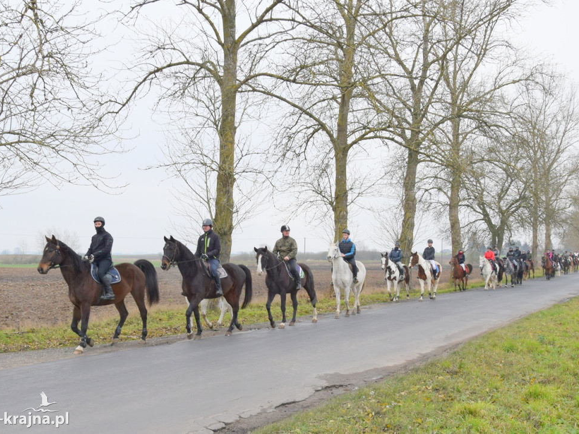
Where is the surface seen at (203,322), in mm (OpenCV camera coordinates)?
(-2408, 2971, 14351)

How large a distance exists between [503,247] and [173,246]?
1643 inches

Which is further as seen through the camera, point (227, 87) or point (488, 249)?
point (488, 249)

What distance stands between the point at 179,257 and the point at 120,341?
7.27ft

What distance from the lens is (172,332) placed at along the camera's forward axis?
1279cm

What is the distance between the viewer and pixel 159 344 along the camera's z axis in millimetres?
10664

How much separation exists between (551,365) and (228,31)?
557 inches

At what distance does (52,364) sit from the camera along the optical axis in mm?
8527

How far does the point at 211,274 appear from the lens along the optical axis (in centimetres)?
1229

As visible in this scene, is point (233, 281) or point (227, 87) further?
point (227, 87)

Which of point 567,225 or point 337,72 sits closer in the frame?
point 337,72

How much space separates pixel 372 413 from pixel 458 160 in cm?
1255

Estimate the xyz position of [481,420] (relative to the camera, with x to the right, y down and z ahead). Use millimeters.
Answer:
(2095, 2223, 5572)

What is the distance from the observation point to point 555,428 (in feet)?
17.9

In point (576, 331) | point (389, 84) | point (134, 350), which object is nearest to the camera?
point (134, 350)

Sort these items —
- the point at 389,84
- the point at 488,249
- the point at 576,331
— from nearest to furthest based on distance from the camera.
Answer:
1. the point at 576,331
2. the point at 389,84
3. the point at 488,249

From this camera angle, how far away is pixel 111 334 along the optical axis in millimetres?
12192

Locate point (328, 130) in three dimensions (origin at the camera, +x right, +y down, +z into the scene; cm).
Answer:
(166, -367, 2178)

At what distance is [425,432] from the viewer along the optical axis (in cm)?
533

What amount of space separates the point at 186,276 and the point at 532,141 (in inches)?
664

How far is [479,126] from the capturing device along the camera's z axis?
2009cm

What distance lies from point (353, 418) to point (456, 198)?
29.1m

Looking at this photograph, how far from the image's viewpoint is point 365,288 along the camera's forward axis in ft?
94.4
